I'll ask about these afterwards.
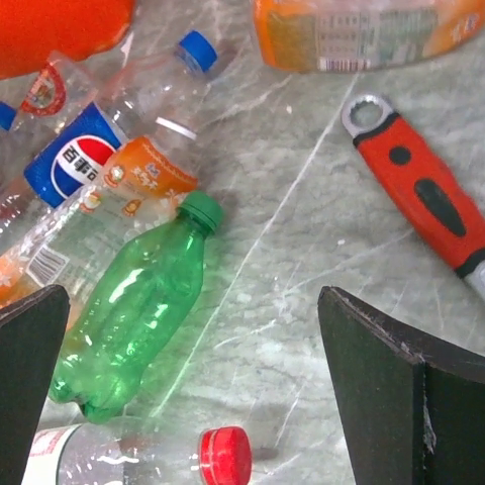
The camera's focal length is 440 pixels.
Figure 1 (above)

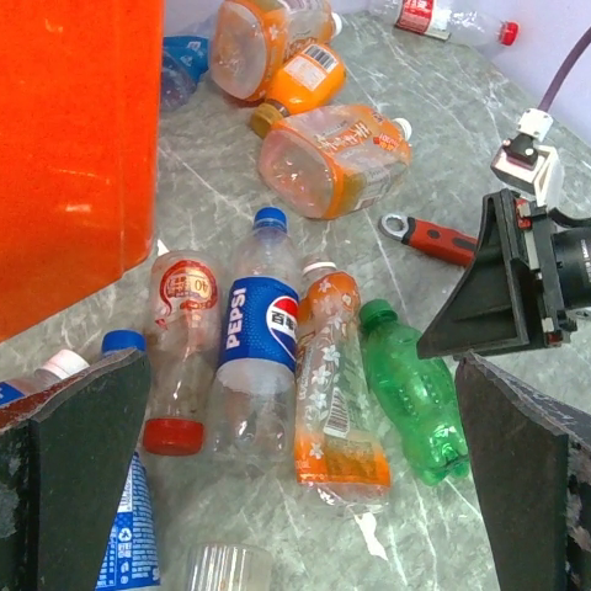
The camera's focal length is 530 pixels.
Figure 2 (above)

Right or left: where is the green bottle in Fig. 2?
Right.
